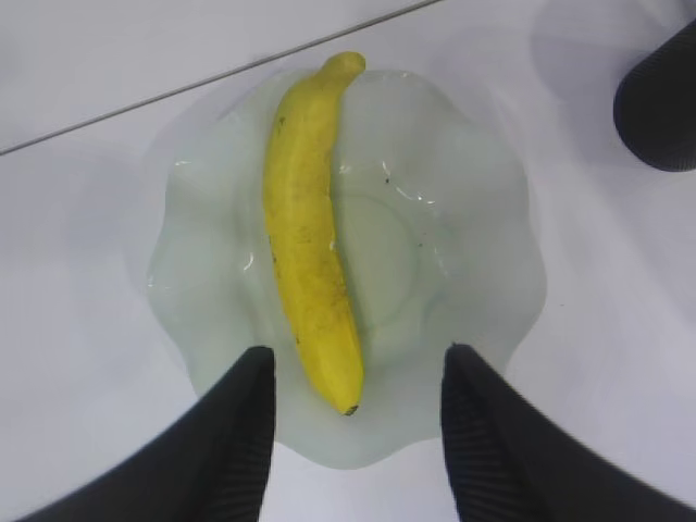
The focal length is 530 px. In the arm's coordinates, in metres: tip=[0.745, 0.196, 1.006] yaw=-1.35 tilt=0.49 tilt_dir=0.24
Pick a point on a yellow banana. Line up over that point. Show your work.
Yellow banana: pixel (310, 240)
Where the gripper would land: (356, 339)
Error right in the picture ≈ -0.027 m
Error up in the picture ≈ 0.057 m
Picture right, in the arm's axes = (cos(yaw), sin(yaw)) = (cos(-1.35), sin(-1.35)) = (0.219, -0.976)
Picture up, in the arm's axes = (-sin(yaw), cos(yaw)) = (0.976, 0.219)
Move = error right × picture right + error up × picture up = -0.027 × (0.219, -0.976) + 0.057 × (0.976, 0.219) = (0.050, 0.039) m
Goal = tip + move = (0.745, 0.196) + (0.050, 0.039) = (0.795, 0.235) m
Distance to move = √(0.050² + 0.039²) = 0.063 m
Lined up before the move (within 0.02 m)? 0.063 ≥ 0.02, so no
